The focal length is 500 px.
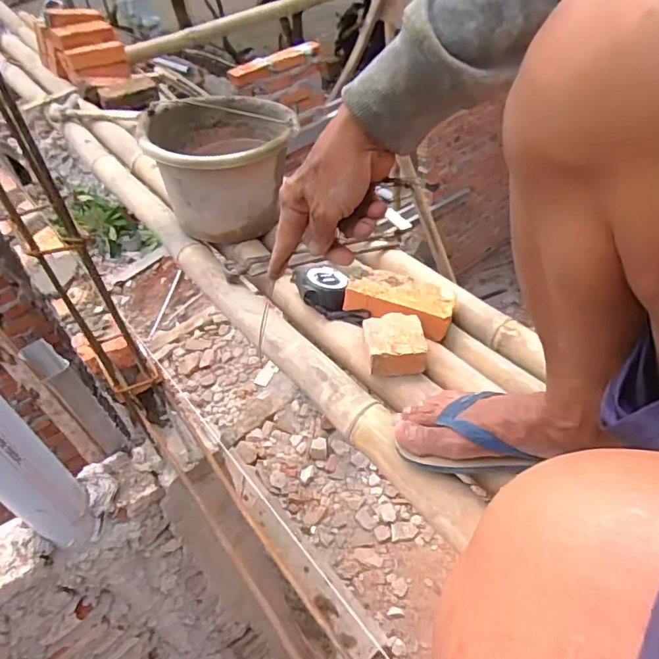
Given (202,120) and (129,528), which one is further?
(202,120)

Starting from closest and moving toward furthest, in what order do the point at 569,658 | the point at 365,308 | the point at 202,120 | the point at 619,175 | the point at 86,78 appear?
the point at 569,658 < the point at 619,175 < the point at 365,308 < the point at 202,120 < the point at 86,78

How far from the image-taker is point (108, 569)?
791mm

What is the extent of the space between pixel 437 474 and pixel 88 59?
174.2 cm

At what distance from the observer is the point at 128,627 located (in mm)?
933

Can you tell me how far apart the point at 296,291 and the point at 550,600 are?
733mm

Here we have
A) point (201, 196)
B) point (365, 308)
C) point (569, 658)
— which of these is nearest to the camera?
point (569, 658)

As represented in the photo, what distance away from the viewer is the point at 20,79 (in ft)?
5.687

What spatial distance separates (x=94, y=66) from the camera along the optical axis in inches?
63.86

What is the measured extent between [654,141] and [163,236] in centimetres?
94.3

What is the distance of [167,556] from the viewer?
0.879 m

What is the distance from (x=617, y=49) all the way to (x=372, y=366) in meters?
0.511

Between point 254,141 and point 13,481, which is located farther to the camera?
point 254,141

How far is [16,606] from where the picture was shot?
2.329 feet

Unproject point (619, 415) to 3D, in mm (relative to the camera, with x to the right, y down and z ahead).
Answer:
(184, 54, 317)

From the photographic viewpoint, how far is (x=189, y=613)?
1070 mm

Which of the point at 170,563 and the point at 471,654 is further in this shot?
the point at 170,563

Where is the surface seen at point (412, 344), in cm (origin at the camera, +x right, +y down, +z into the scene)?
(11.1, 2.1, 67.1)

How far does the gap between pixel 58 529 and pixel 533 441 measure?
64.1 cm

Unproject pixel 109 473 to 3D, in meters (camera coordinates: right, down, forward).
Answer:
(-0.338, 0.221, 0.767)

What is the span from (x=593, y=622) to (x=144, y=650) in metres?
1.185

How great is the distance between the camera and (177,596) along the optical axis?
99.0 cm

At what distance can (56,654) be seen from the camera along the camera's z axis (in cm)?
82.6
